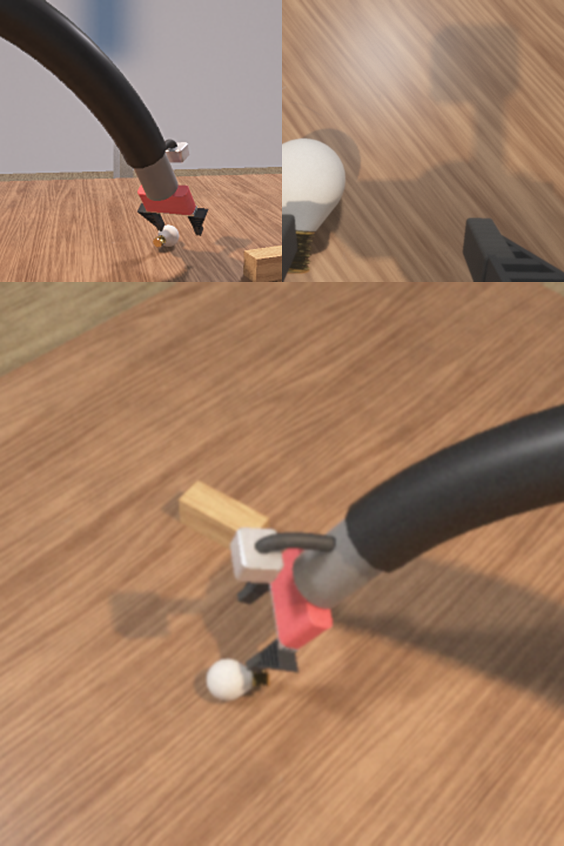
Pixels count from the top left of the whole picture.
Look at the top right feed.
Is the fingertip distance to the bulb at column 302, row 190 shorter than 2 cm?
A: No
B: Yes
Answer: A
